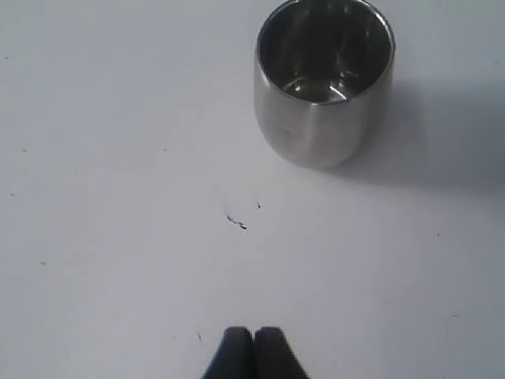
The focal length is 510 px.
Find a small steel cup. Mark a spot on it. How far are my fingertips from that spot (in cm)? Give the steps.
Where the fingertips would meet: at (252, 365), depth ~ 12.0 cm
Small steel cup: at (324, 51), depth ~ 29.8 cm
Ahead = object depth - fingertip depth = 29.8 - 12.0 = 17.8 cm
Right of the fingertips ~ 4.4 cm
Down from the fingertips ~ -13.3 cm
Distance = sqrt(ahead**2 + right**2 + down**2) = sqrt(17.8**2 + 4.4**2 + (-13.3)**2) = 22.7 cm
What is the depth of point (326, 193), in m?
0.311
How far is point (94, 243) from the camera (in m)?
0.312
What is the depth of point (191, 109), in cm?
34.4
